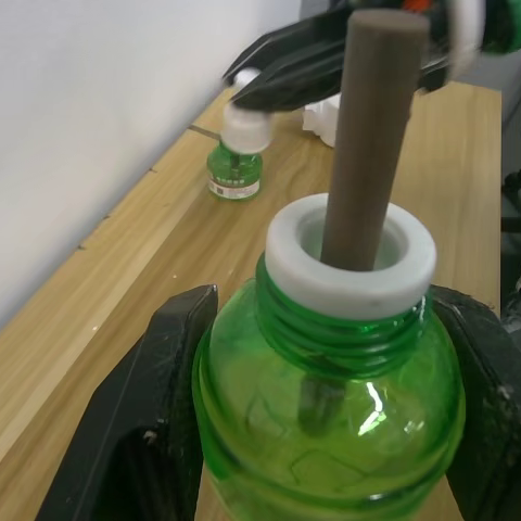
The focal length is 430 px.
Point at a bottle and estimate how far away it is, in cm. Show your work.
Location: (234, 163)
Edge pixels: (216, 148), (262, 158)
Apparent span = √((262 - 216)² + (158 - 148)²) = 47 px
Real span ≈ 3.4 cm
Depth = focal length × real span / apparent span = 430 × 3.4 / 47 = 31.1 cm
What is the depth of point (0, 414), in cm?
22.3
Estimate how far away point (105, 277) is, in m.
0.285
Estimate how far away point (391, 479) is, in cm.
6.3
